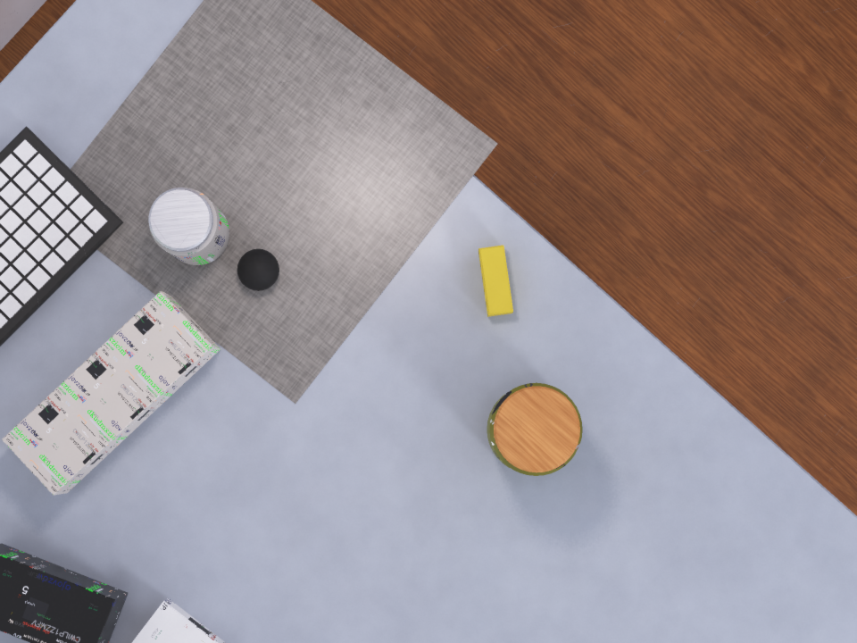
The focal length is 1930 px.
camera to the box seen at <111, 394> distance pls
1.8 metres.
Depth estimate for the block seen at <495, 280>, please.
1.8 metres.
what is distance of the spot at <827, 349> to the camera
2.7 metres.
